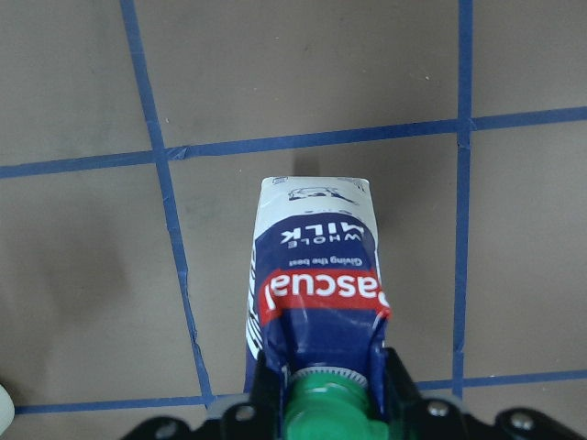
Are the camera and the green cap less than 300 millimetres apart?

yes

More than 170 millimetres between the camera and the spot at pixel <35, 233>?

yes

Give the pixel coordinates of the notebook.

I'd need a view that shows the notebook, and this one doesn't.

